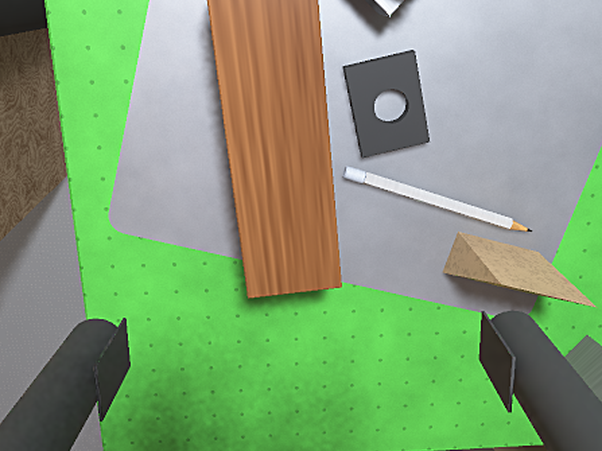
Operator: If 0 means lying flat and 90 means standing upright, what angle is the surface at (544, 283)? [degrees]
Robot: 90°.
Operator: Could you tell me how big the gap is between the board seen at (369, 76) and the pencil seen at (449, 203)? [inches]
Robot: 0.4 inches.
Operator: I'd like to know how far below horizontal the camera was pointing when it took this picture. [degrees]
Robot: 69°.
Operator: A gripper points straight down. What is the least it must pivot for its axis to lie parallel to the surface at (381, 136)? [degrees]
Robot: 90°.
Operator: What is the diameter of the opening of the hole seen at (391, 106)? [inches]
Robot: 0.9 inches.
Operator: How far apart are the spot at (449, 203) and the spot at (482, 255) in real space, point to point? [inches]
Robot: 1.8 inches.
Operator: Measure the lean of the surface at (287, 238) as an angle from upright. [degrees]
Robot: 90°.
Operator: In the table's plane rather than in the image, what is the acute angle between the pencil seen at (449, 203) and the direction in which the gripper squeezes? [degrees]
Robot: 20°.
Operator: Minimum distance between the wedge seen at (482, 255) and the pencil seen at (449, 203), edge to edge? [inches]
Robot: 0.5 inches.
